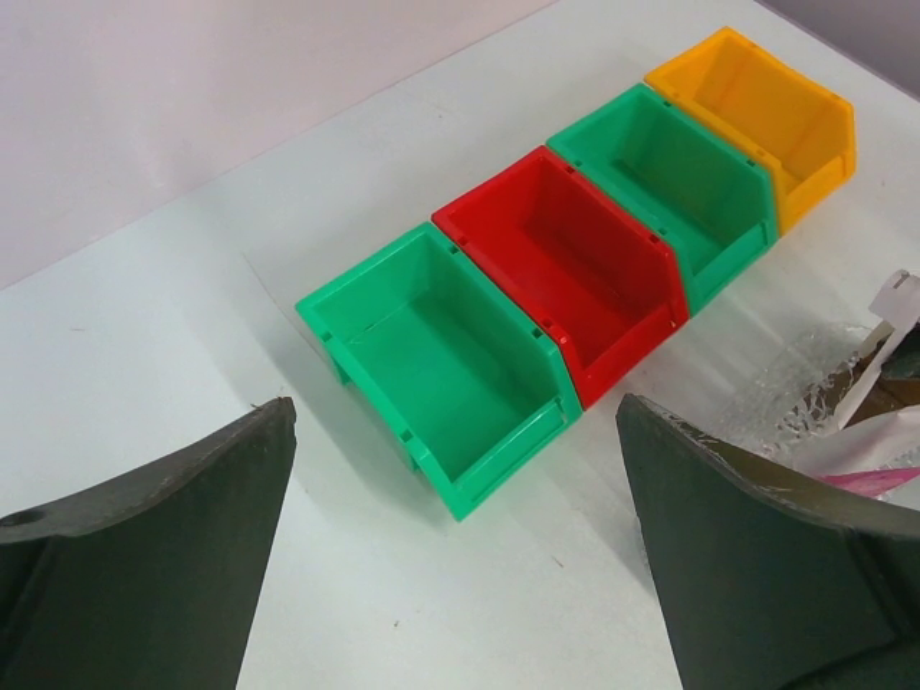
Prompt: Are your fingers closer to the red plastic bin at (580, 265) or the green plastic bin at (462, 374)?
Response: The green plastic bin

